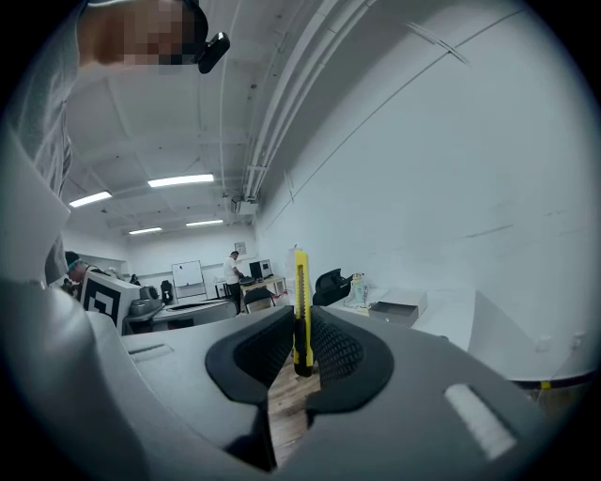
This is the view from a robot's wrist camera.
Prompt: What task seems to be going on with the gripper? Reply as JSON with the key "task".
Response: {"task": "gripping and holding an object"}

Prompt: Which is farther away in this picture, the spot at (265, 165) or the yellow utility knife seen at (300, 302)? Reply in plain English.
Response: My answer is the spot at (265, 165).

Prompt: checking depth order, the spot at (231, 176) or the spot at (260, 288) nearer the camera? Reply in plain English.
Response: The spot at (260, 288) sits closer.

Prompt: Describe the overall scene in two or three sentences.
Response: A wide, fisheye view shows a pale-walled workroom with pipes and strip lights overhead. Gripper jaws hold an item in the foreground, while people and cluttered tables can be seen around the room. One person is close to the camera, with their face pixelated.

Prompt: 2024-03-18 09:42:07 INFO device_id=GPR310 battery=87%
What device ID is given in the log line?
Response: The device ID in the log line is GPR310.

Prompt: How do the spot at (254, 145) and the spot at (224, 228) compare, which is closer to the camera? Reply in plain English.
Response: Going with the spot at (254, 145).

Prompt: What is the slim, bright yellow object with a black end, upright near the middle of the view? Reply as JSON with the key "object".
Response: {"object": "utility knife"}

